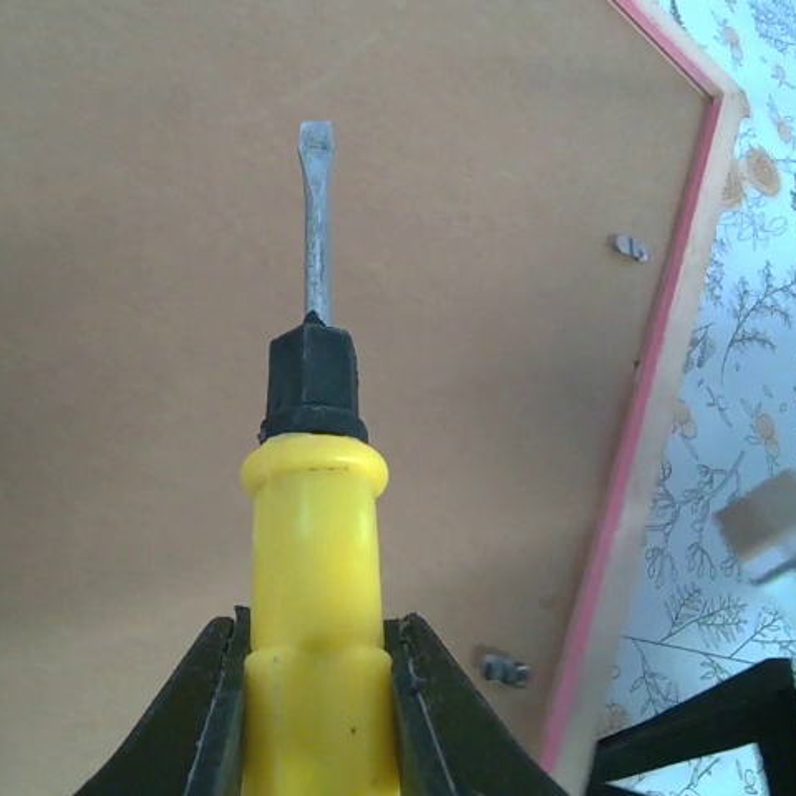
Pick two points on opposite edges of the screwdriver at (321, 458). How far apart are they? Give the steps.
Physical size ≈ 1.7 cm
Edge pixels: (247, 459), (382, 458)
Size in pixels = √((382 - 247)² + (459 - 458)²) = 135 px
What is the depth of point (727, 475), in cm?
30.6
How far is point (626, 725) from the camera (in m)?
0.250
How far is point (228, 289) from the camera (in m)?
0.207
